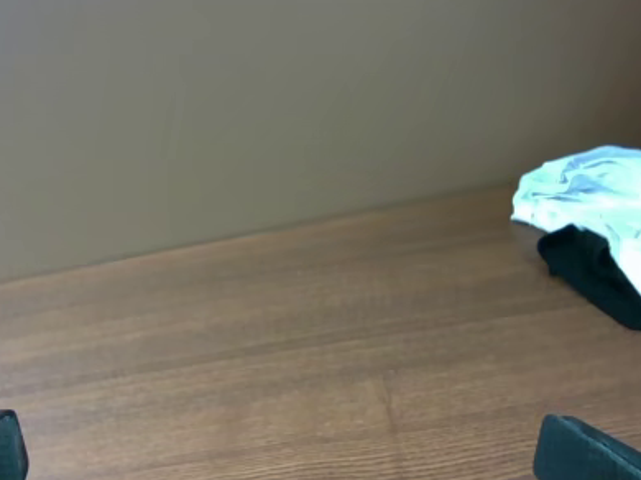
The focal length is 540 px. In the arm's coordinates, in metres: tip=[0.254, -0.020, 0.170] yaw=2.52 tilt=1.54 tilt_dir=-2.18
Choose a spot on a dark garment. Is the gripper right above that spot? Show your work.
Dark garment: at (572, 247)
Where the gripper would land: below the picture
Gap right in the picture ≈ 0.206 m
Gap up in the picture ≈ 0.334 m
Picture right, in the arm's axes = (cos(yaw), sin(yaw)) = (cos(2.52), sin(2.52)) = (-0.813, 0.582)
Picture up, in the arm's axes = (-sin(yaw), cos(yaw)) = (-0.582, -0.813)
Move = gap right * picture right + gap up * picture up = 0.206 * (-0.813, 0.582) + 0.334 * (-0.582, -0.813) = (-0.362, -0.152) m
Goal = tip + move = (0.254, -0.020) + (-0.362, -0.152) = (-0.108, -0.172) m
Length of the move = sqrt((-0.362)^2 + (-0.152)^2) = 0.393 m
Lined up (within 0.02 m)? 0.393 >= 0.02, so no
